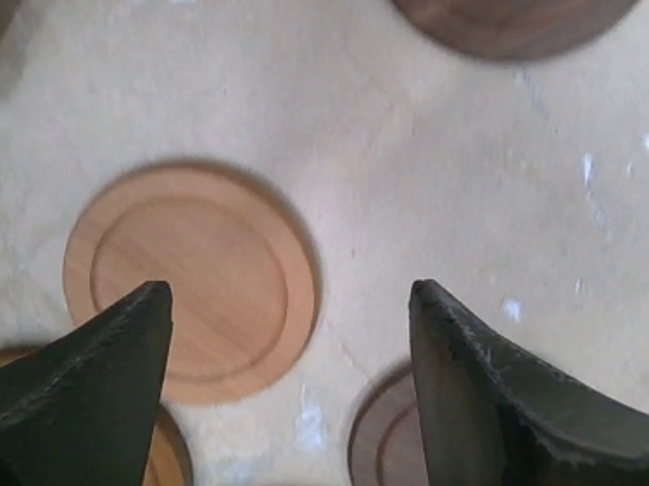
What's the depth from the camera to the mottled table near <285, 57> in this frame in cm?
~21.1 cm
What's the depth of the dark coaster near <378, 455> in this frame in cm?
~25.3 cm
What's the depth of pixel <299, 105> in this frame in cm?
~21.5 cm
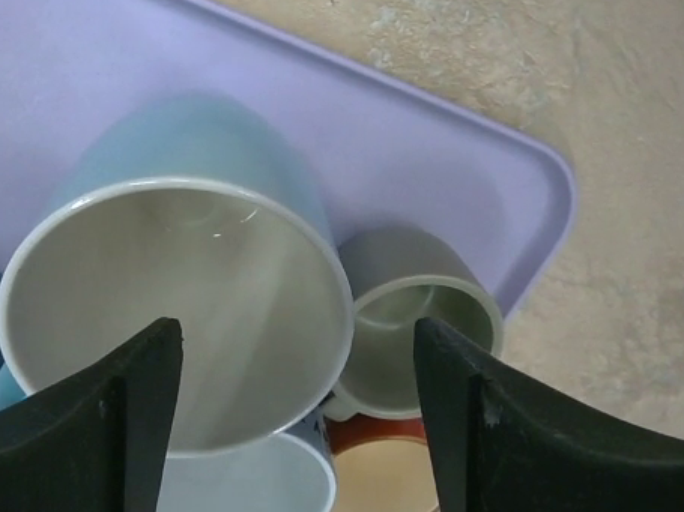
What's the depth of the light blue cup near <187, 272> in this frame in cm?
~21.6 cm
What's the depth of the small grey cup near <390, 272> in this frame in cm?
~20.7 cm
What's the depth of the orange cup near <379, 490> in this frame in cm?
~27.5 cm
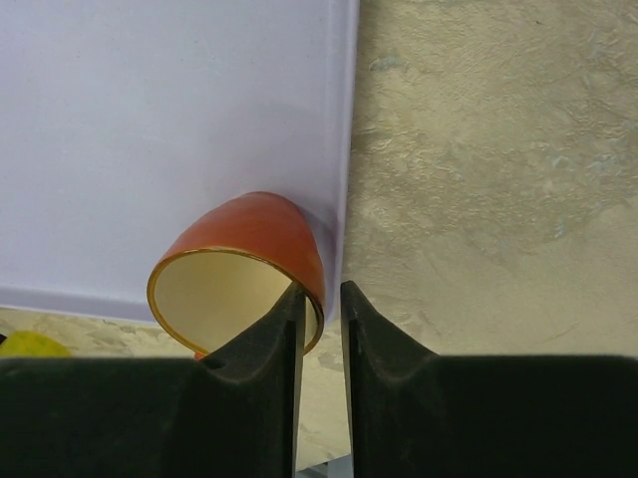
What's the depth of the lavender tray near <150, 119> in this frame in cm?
~15.7 cm
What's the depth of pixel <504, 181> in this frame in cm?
~15.9 cm
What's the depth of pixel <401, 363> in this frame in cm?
~7.1 cm
